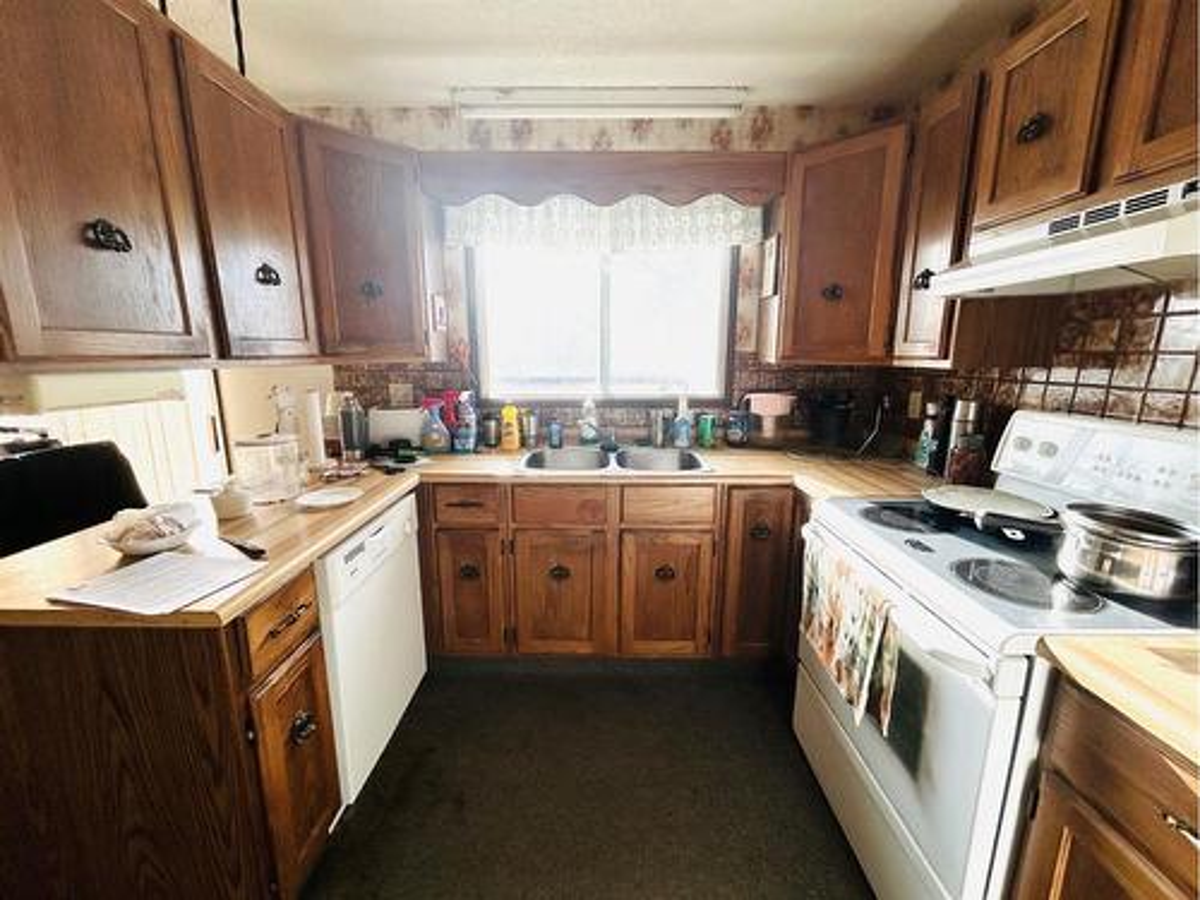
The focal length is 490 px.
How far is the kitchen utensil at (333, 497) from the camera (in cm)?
157.0
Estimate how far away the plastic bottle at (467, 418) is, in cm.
231.8
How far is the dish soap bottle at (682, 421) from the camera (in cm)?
236.5
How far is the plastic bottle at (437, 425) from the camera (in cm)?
230.7
